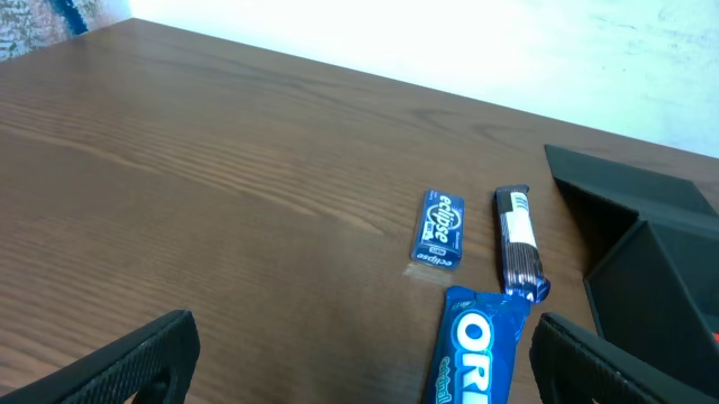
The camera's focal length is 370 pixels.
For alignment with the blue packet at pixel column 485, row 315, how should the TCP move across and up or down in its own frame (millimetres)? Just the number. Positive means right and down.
(80, 96)

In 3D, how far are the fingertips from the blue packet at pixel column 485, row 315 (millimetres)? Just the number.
165

